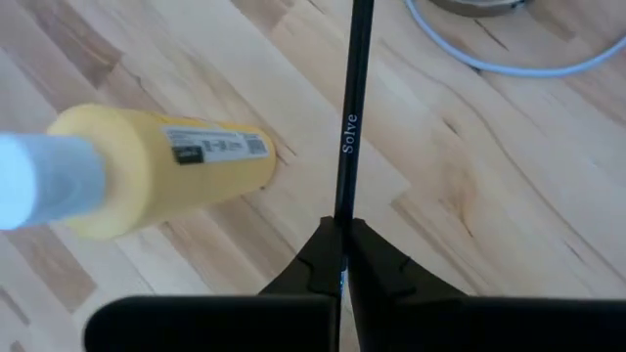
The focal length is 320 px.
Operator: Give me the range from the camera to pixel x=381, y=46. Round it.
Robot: 0.21 m.
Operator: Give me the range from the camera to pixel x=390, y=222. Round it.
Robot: 0.22 m.
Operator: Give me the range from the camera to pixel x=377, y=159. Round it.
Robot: 0.22 m.
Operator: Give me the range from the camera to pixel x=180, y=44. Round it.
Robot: 0.25 m.
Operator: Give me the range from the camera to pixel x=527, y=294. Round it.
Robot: 0.21 m.
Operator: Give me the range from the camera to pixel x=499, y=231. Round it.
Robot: 0.21 m.
